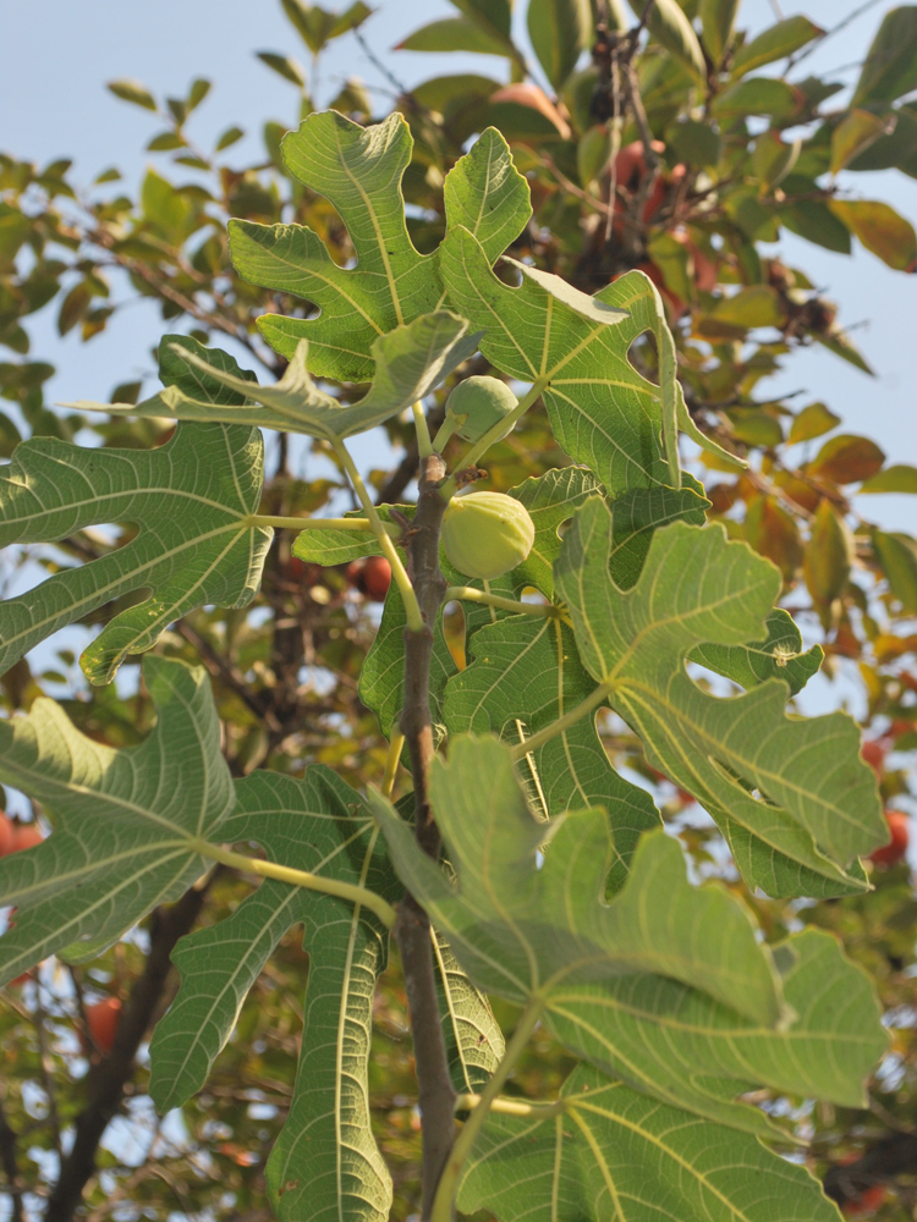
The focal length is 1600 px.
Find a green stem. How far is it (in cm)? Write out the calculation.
Pixel: (298, 879)
Opposite edges: (191, 842), (396, 913)
Apparent size = √((396 - 191)² + (913 - 842)²) = 217 px
Real size ≈ 8.6 cm
Depth = focal length × real size / apparent size = 1600 × 8.6 / 217 = 63.4 cm
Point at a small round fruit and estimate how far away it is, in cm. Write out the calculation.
Pixel: (487, 534)
Opposite edges: (443, 535), (533, 532)
Apparent size = √((533 - 443)² + (535 - 532)²) = 90 px
Real size ≈ 3.9 cm
Depth = focal length × real size / apparent size = 1600 × 3.9 / 90 = 69.3 cm
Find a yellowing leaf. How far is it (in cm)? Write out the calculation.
Pixel: (828, 555)
Opposite edges: (825, 606), (830, 502)
Apparent size = √((830 - 825)² + (606 - 502)²) = 104 px
Real size ≈ 8.0 cm
Depth = focal length × real size / apparent size = 1600 × 8.0 / 104 = 123.1 cm
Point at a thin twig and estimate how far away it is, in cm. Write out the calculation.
Pixel: (424, 834)
Opposite edges: (424, 461), (424, 1212)
Apparent size = 1212 - 461 = 751 px
Real size ≈ 29.6 cm
Depth = focal length × real size / apparent size = 1600 × 29.6 / 751 = 63.1 cm
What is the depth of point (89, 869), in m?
0.62
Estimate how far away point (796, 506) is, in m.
1.34
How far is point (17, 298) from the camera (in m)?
1.59
